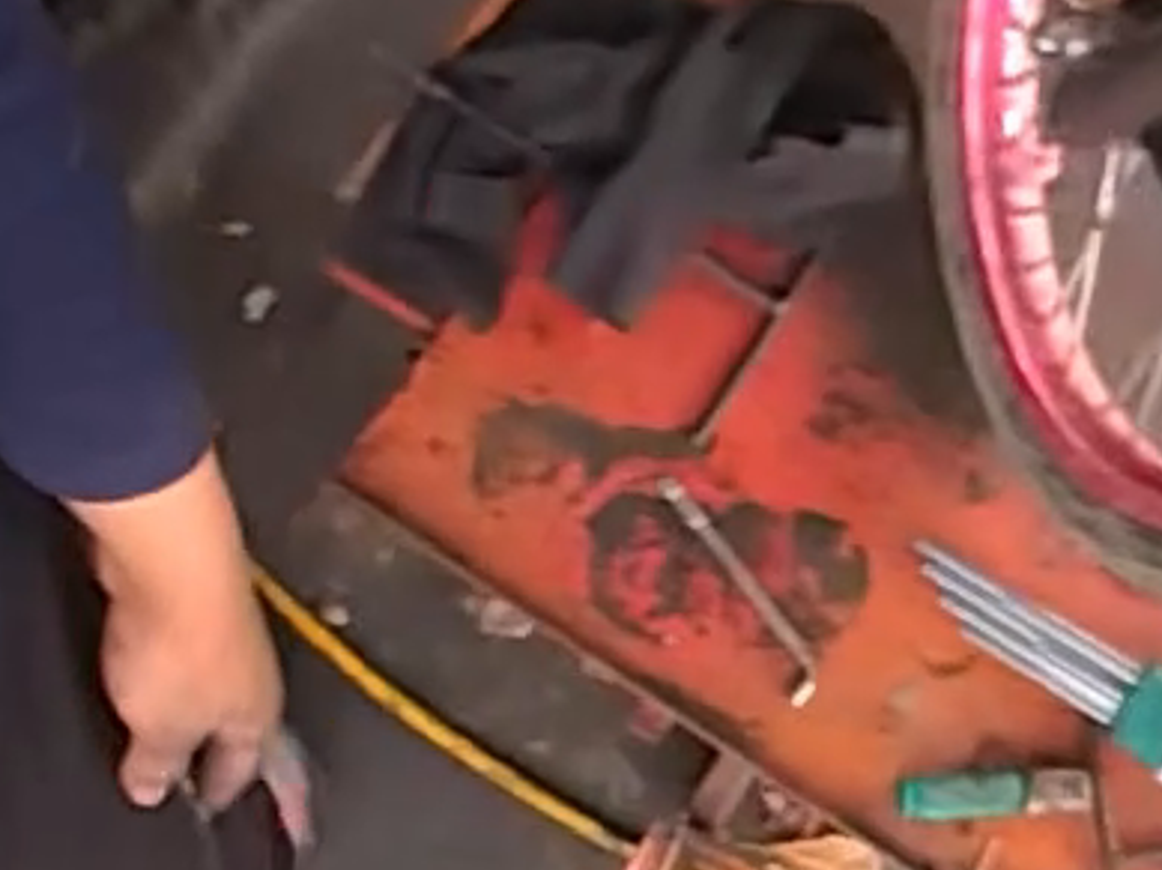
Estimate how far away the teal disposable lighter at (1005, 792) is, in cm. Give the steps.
Edges: (893, 800), (1092, 789)
Physical size across the view: about 11.3 cm
Size in the image = sqrt((1092 - 893)^2 + (800 - 789)^2) = 199 px
Focal length: about 1740 px
Depth = focal length * physical size / size in the image = 1740 * 11.3 / 199 = 98.8 cm
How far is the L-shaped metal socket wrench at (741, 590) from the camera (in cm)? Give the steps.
Edges: (674, 478), (815, 695)
Physical size across the view: about 15.2 cm
Size in the image = sqrt((815 - 674)^2 + (695 - 478)^2) = 259 px
Depth = focal length * physical size / size in the image = 1740 * 15.2 / 259 = 102.1 cm
